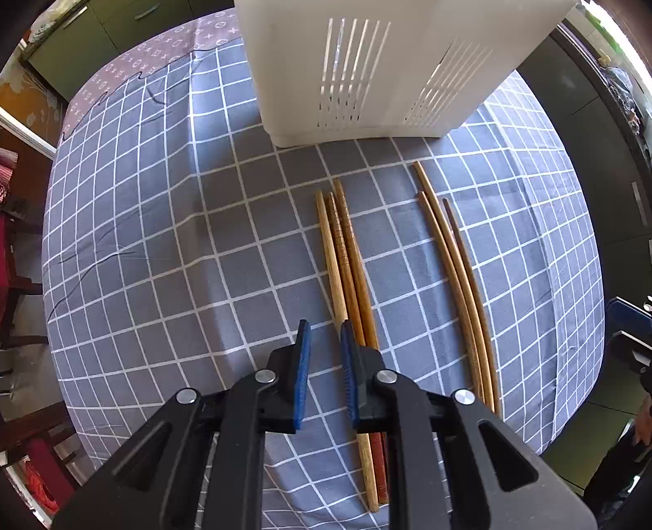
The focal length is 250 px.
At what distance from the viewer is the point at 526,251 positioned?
0.158m

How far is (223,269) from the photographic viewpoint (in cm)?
13.9

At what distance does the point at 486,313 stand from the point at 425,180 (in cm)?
10.1

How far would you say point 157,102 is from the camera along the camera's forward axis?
14.8cm

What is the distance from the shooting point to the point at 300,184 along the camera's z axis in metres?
0.148

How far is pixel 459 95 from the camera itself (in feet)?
0.343

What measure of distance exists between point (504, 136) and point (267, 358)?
10.44 inches

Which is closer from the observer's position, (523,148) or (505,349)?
(505,349)

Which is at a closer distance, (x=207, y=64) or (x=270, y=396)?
(x=270, y=396)

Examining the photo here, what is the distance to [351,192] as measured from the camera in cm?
15.0

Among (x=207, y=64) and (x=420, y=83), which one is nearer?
(x=420, y=83)

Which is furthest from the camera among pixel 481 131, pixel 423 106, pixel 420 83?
pixel 481 131

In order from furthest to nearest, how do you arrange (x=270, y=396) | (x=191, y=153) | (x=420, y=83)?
(x=191, y=153), (x=420, y=83), (x=270, y=396)

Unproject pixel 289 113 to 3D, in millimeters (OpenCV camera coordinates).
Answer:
(-19, -78, 112)

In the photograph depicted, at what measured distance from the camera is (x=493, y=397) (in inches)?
5.51

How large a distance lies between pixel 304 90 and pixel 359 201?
74 mm

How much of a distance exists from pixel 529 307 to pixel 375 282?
0.137 m

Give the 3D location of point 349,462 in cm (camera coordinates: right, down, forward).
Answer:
(1.6, 13.2, 13.1)

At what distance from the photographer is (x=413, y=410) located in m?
0.063

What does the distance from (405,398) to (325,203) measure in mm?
114

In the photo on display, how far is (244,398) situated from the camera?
6.8 cm

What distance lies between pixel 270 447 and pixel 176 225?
0.154 m

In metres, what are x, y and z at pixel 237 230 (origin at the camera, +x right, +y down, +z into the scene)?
(-0.052, -0.020, 0.142)
